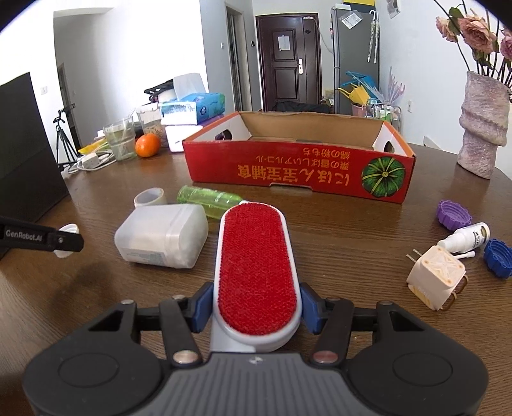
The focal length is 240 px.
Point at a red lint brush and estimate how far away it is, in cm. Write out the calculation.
Pixel: (258, 269)
Endpoints: (214, 275), (298, 280)
Size in the image = sqrt((298 - 214)**2 + (280 - 275)**2) = 84 px
Physical size ~ 4.7 cm
Distance from the camera = focal length * physical size / size in the image = 240 * 4.7 / 84 = 13.4 cm
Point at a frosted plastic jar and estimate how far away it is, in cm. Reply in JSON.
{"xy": [162, 235], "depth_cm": 20.8}
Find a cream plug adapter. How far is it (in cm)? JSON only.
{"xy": [435, 277], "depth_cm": 14.7}
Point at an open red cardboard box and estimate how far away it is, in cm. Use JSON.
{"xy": [298, 170], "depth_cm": 30.0}
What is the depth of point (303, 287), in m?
0.123
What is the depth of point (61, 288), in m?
0.203
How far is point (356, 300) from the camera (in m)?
0.178
